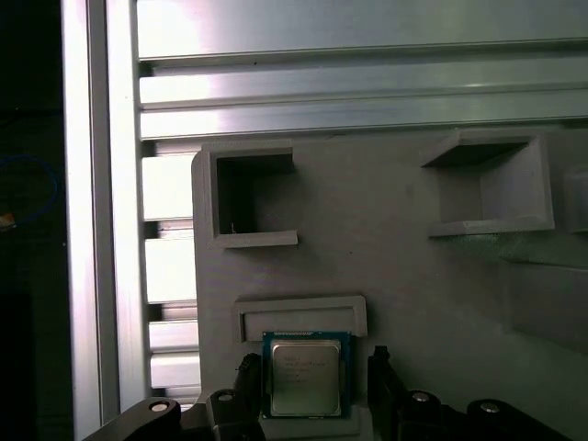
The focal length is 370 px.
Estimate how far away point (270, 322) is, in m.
0.160
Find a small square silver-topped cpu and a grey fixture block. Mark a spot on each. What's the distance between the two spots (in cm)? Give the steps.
Small square silver-topped cpu: at (305, 365), depth ~ 15.4 cm
Grey fixture block: at (342, 312), depth ~ 15.9 cm
Offset across the image ~ 2.7 cm
Depth offset = 15.9 - 15.4 = 0.5 cm
Total distance = sqrt(offset across the image**2 + depth offset**2) = sqrt(2.7**2 + 0.5**2) = 2.7 cm
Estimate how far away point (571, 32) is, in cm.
18.2
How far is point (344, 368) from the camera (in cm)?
15.6
